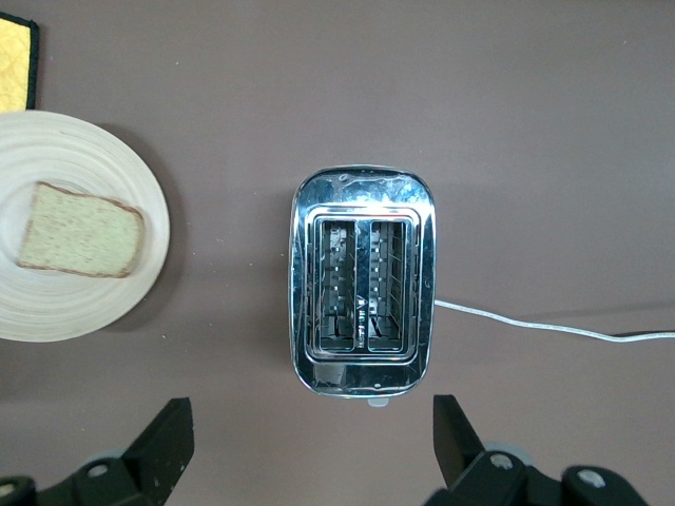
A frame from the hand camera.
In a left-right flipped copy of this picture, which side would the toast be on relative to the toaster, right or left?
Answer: Right.
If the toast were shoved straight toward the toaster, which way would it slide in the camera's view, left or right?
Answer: Right.
